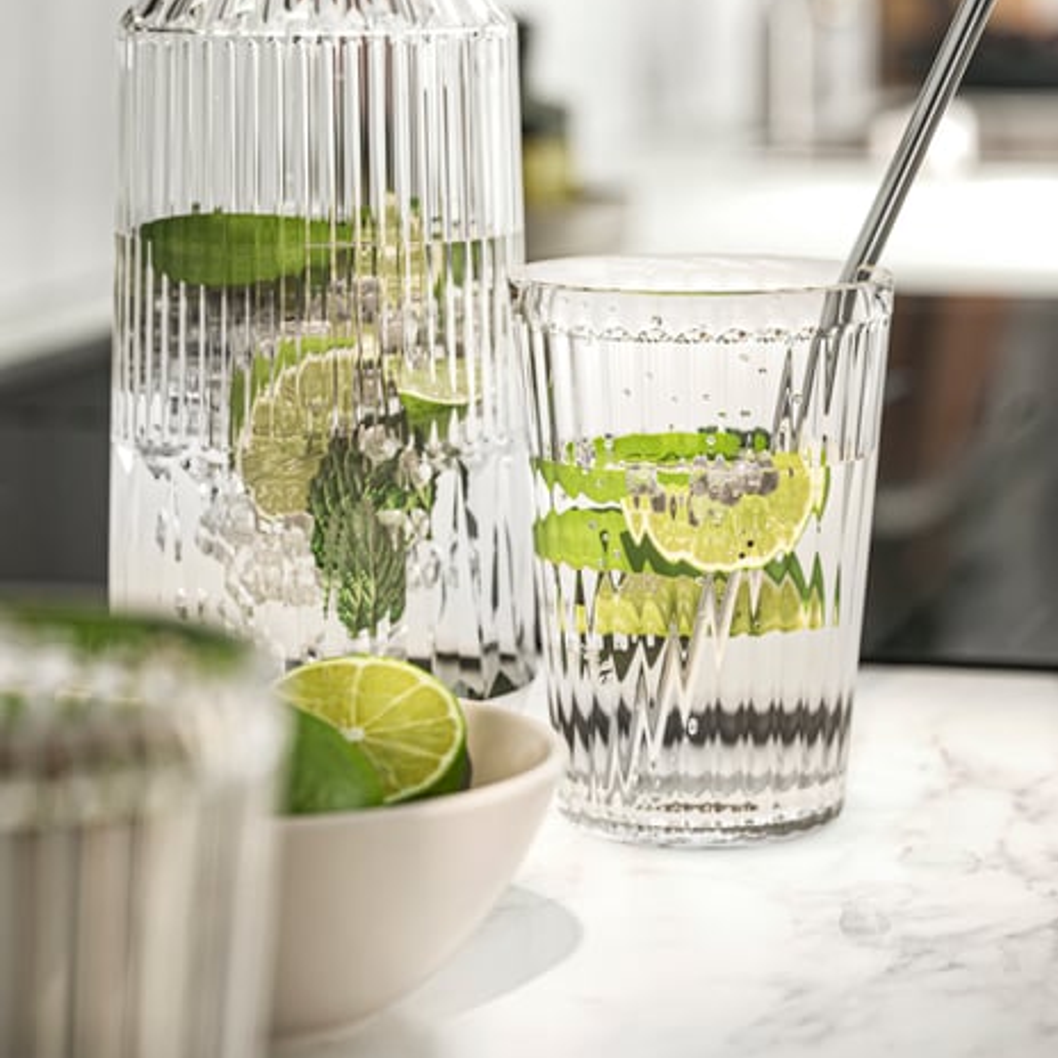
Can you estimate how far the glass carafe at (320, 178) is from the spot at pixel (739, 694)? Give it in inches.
5.9 inches
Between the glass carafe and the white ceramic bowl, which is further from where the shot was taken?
the glass carafe
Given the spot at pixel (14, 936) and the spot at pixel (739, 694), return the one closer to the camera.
the spot at pixel (14, 936)
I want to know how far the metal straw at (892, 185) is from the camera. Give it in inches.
43.4 inches
